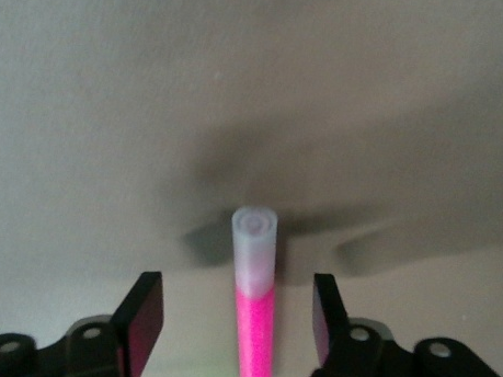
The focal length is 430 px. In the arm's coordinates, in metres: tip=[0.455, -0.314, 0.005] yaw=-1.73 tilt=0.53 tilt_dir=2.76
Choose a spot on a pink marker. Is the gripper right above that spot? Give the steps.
Pink marker: at (255, 321)
Going straight down, the gripper lands at: (237, 303)
Error right in the image ≈ 0.007 m
Error up in the image ≈ -0.011 m
Image right, in the arm's axes = (cos(yaw), sin(yaw)) = (cos(-1.73), sin(-1.73)) = (-0.159, -0.987)
Image up, in the arm's axes = (-sin(yaw), cos(yaw)) = (0.987, -0.159)
Move = error right × image right + error up × image up = 0.007 × (-0.159, -0.987) + (-0.011) × (0.987, -0.159) = (-0.012, -0.005) m
Goal = tip + move = (0.455, -0.314) + (-0.012, -0.005) = (0.443, -0.319) m
Length of the move = √((-0.012)² + (-0.005)²) = 0.013 m
Lined up (within 0.02 m)? 0.013 < 0.02, so yes
